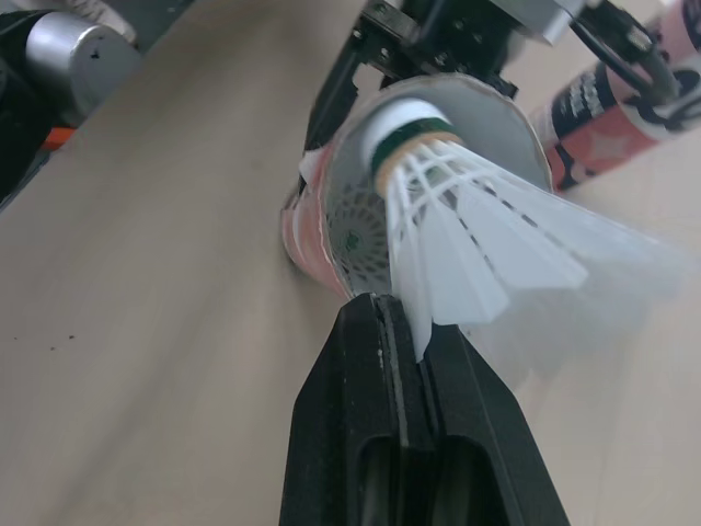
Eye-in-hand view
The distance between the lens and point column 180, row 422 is 0.200 metres.
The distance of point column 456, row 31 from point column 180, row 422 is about 0.208 metres.
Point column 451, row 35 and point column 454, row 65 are 0.011 metres apart.
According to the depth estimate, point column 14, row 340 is 0.182 metres from the camera.
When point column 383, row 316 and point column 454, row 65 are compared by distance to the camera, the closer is point column 383, row 316.
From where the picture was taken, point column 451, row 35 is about 0.167 metres away.
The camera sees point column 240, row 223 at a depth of 0.233 metres.
